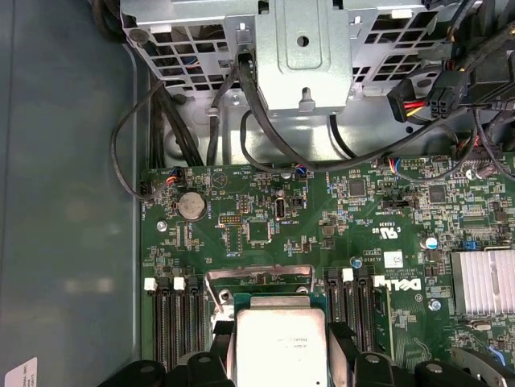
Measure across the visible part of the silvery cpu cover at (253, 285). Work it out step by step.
True size ≈ 7.6 cm
Endpoints: (206, 293), (313, 275)
Size in the image = √((313 − 206)² + (293 − 275)²) = 109 px
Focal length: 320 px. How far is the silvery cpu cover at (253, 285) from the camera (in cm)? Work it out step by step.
Distance from the camera = focal length × true size ÷ size in the image = 320 × 7.6 ÷ 109 = 22.3 cm
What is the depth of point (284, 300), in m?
0.16
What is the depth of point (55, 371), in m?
0.14
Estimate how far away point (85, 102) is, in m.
0.18
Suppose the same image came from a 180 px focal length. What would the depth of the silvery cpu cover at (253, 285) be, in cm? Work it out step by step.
Distance from the camera = focal length × true size ÷ size in the image = 180 × 7.6 ÷ 109 = 12.6 cm
